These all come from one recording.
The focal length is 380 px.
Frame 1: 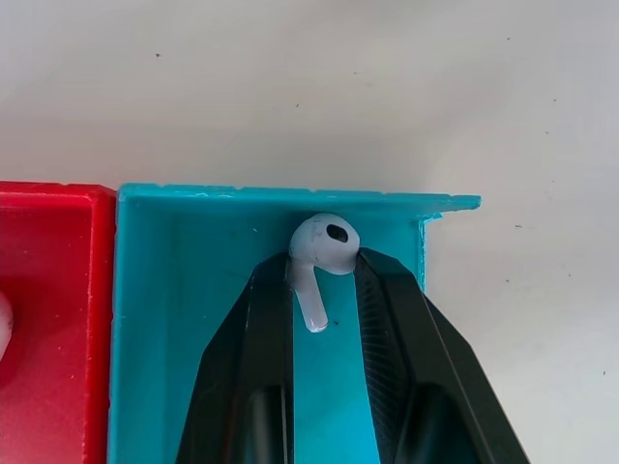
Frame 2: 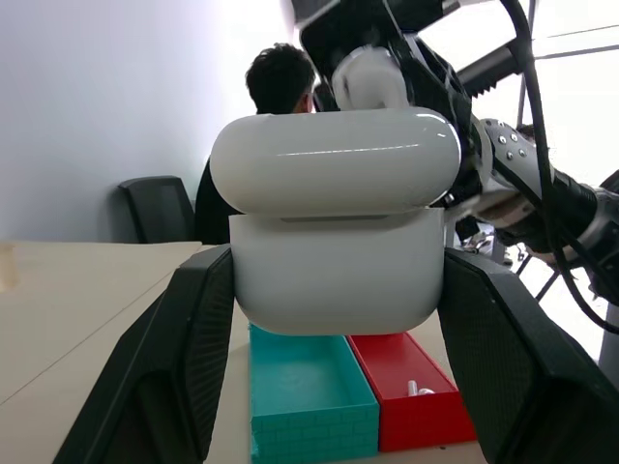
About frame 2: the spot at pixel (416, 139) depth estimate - 77 mm.
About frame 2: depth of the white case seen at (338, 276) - 87 mm.
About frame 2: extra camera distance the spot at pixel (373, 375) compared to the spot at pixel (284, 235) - 221 mm.
